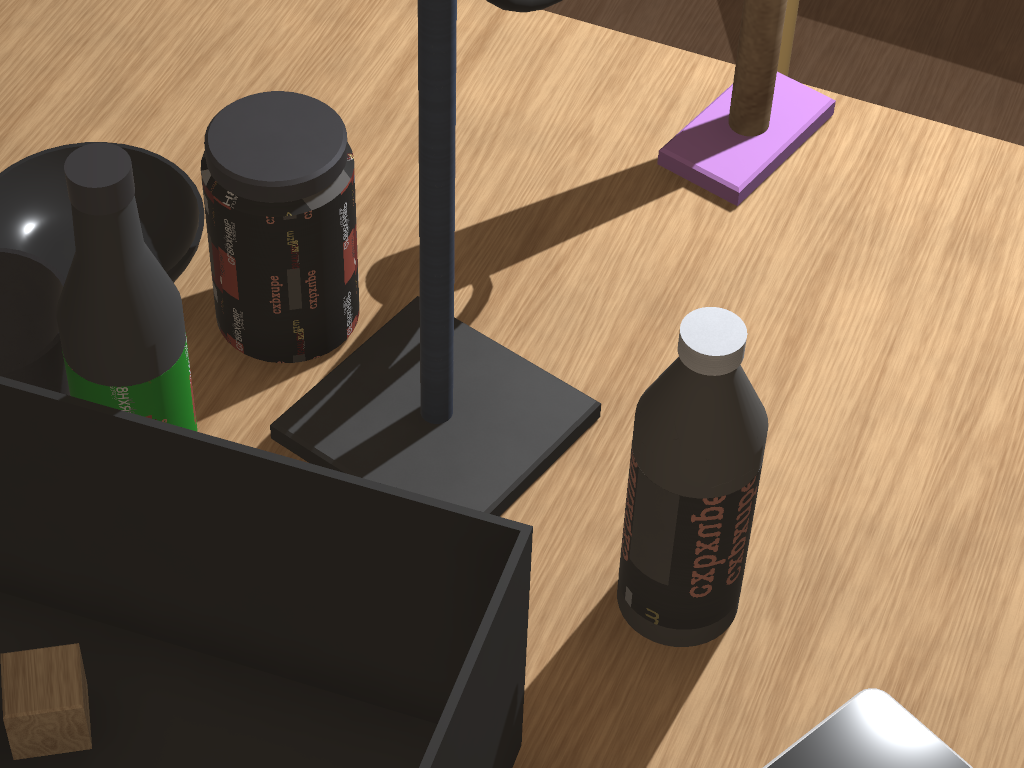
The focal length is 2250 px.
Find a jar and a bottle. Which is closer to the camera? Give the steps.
Jar: pixel (281, 226), depth ≈ 116.0 cm
Bottle: pixel (692, 487), depth ≈ 103.1 cm
Compare the depths: 103.1 < 116.0
Closer: bottle
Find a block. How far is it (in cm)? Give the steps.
Location: (45, 701)
Endpoints: (38, 649), (52, 754)
Size in the image = √((52 − 38)² + (754 − 649)²) = 106 px
Real size ≈ 5.0 cm
Distance from the camera = focal length × real size / size in the image = 2250 × 5.0 / 106 = 106.1 cm
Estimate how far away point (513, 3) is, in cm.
104.6
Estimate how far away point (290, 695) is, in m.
1.095
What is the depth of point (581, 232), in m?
1.321
